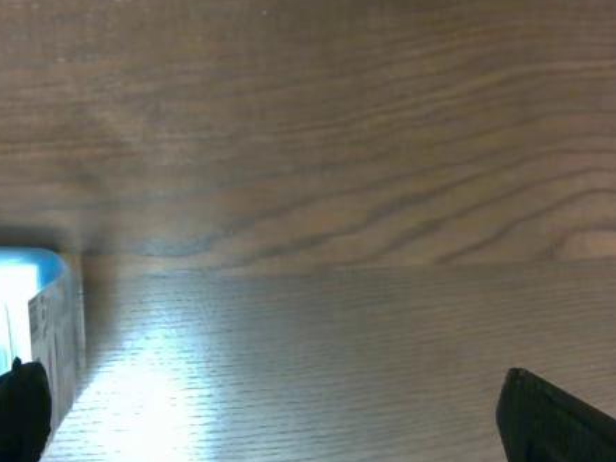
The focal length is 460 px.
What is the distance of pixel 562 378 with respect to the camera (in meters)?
0.322

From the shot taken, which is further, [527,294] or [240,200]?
[527,294]

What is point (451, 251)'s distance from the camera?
11.75 inches

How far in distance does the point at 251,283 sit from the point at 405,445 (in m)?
0.158

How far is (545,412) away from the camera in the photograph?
0.083 m

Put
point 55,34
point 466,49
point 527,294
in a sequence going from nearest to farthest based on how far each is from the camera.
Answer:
point 55,34 < point 466,49 < point 527,294

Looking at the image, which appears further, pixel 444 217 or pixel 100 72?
pixel 444 217

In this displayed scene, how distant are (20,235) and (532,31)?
1.098 ft

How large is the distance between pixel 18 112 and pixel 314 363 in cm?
23.9

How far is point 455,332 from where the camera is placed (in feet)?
1.010

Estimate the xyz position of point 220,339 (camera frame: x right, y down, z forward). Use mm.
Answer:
(-57, 70, 291)

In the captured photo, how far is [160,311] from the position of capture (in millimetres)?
283

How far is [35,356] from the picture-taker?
0.800 feet

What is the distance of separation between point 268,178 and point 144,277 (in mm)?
99

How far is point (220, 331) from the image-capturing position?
0.950 ft

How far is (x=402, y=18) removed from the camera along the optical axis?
27.2 cm

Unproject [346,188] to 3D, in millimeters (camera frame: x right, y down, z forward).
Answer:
(23, -26, 284)

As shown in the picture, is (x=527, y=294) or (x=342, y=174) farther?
(x=527, y=294)

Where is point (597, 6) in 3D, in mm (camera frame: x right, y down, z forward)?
(172, -134, 285)

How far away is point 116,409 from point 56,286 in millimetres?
94

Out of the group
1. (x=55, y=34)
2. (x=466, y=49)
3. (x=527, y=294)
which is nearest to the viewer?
(x=55, y=34)

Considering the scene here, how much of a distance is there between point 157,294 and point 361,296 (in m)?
0.131

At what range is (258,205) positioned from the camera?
279 mm
